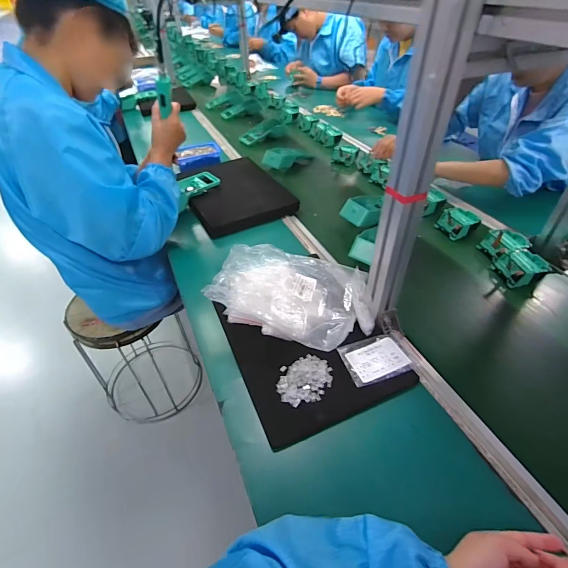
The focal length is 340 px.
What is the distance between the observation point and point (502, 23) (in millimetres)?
327

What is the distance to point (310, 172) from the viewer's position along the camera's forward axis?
3.608 feet

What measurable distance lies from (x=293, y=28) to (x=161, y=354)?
1.702m

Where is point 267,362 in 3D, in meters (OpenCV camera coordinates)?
(-0.027, 0.129, 0.567)

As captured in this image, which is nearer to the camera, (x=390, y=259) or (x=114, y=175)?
(x=390, y=259)

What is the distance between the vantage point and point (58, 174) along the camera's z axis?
2.119ft

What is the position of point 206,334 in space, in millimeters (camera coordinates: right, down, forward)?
(-140, 91, 617)

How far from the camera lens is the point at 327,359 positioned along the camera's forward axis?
22.11 inches

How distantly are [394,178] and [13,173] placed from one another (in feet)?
2.263

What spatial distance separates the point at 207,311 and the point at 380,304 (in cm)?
31.9

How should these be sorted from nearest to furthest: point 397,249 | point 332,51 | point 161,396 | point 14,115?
point 397,249, point 14,115, point 161,396, point 332,51

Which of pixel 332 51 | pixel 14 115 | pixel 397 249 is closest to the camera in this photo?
pixel 397 249

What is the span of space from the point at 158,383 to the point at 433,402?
1041 mm

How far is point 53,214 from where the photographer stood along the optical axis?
677 millimetres

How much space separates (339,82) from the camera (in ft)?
5.731

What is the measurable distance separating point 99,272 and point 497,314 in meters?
0.869

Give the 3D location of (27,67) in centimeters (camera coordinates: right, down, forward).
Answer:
(-48.6, -41.0, 65.1)

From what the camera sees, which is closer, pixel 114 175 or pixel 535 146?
pixel 114 175

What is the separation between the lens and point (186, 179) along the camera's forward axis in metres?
0.984

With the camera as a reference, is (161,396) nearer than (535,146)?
No

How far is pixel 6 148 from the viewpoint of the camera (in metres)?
0.636

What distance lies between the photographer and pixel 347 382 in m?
0.529

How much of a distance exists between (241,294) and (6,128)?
0.526 metres
